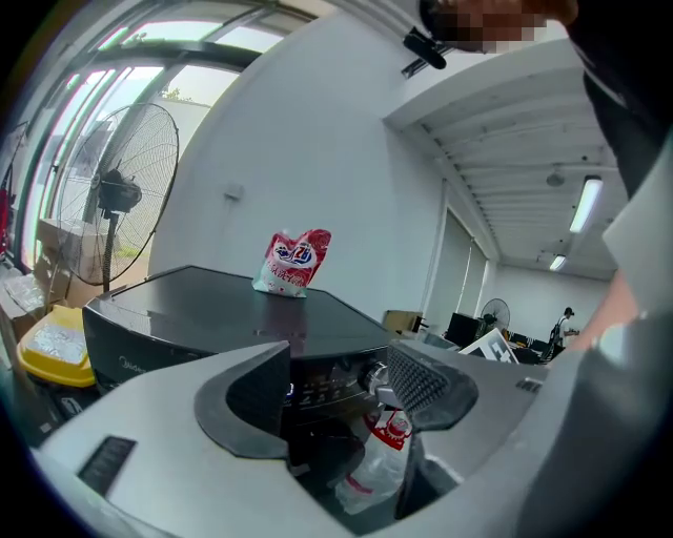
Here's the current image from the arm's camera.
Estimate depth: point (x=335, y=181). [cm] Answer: About 99.6 cm.
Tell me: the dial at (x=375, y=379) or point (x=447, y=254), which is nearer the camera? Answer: The dial at (x=375, y=379).
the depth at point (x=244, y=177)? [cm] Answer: About 73.3 cm.
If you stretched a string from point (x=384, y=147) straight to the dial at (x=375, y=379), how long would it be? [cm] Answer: About 157.4 cm.
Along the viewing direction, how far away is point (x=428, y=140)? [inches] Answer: About 51.5 in.
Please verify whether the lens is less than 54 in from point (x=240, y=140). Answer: Yes.
